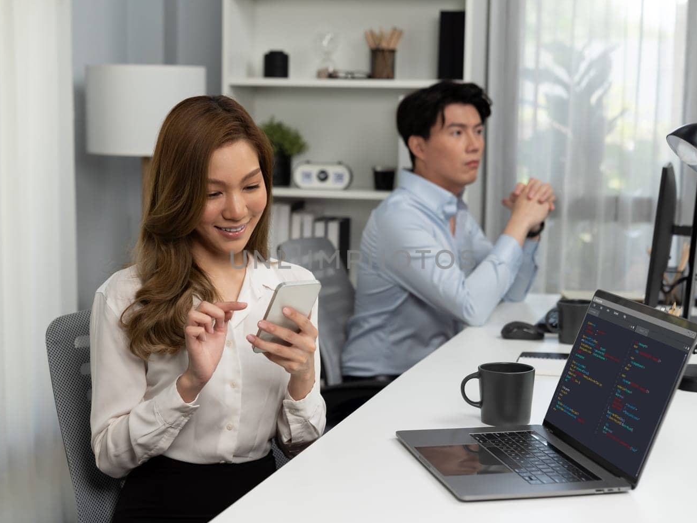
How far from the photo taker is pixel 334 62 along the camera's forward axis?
12.0ft

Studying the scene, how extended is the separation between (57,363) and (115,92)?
1593 millimetres

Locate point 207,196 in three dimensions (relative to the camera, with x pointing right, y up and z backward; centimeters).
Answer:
(-24, 11, -141)

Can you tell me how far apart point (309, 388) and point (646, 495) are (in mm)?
609

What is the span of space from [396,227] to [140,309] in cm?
113

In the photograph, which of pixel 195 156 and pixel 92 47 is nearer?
pixel 195 156

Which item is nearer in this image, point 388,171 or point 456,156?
point 456,156

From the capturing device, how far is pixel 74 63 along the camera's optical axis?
117 inches

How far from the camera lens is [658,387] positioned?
109 cm

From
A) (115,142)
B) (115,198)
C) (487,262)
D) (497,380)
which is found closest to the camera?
(497,380)

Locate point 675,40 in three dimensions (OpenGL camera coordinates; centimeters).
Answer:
(133, 90, -338)

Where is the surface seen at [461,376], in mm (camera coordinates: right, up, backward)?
(229, -233, -1682)

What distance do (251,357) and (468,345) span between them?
0.71m

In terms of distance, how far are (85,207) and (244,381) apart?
1860 millimetres

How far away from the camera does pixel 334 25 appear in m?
3.65

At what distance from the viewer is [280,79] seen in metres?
3.49

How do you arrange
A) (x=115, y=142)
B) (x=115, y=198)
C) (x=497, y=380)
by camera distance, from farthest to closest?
(x=115, y=198), (x=115, y=142), (x=497, y=380)

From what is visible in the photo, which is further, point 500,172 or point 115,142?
point 500,172

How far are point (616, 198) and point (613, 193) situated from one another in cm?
3

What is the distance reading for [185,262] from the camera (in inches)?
57.3

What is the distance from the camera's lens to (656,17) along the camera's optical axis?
3378 millimetres

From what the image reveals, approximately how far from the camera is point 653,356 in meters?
1.12

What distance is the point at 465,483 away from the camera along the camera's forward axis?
108 cm
